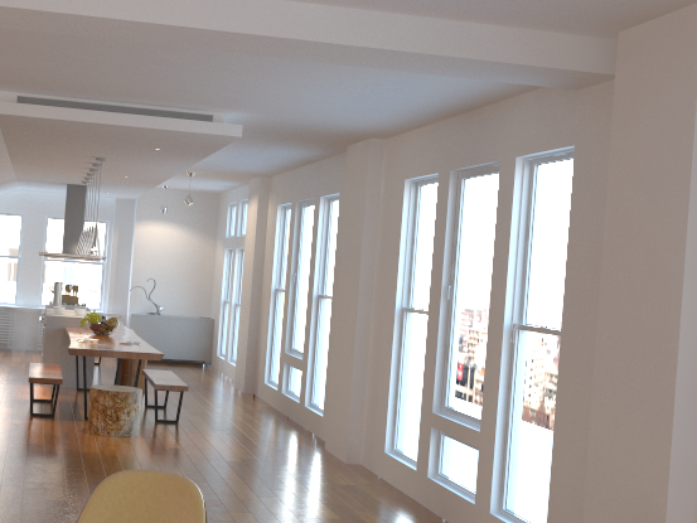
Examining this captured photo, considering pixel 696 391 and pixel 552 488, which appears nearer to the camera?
pixel 696 391

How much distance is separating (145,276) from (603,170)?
40.9 feet

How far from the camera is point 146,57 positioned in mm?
6279

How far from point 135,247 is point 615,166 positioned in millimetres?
12799

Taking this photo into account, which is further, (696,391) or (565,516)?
(565,516)

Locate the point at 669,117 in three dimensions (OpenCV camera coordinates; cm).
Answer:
(137, -62, 497)

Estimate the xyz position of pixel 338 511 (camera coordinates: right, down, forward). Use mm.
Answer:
(-70, 1646, 7401)

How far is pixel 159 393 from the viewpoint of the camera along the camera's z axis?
13039mm

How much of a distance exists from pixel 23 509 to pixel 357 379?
3.46 metres

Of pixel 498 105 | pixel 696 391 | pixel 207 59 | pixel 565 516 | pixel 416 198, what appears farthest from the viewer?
pixel 416 198

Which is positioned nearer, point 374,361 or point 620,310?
point 620,310

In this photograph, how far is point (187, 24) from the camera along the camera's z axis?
5041 millimetres

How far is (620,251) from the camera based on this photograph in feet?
17.3

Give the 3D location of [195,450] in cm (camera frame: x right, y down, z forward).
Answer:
(-127, 158, 927)

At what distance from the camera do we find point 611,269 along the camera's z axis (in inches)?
211

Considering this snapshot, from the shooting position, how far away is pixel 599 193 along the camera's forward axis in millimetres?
5782

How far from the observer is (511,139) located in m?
6.88

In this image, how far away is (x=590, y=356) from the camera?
5.74m

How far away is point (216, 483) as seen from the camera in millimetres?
7944

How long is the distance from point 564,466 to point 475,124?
251 cm

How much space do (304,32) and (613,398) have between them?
220cm

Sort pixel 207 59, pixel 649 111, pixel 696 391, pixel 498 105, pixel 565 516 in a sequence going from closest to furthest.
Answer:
1. pixel 696 391
2. pixel 649 111
3. pixel 565 516
4. pixel 207 59
5. pixel 498 105

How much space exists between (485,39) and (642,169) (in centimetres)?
96
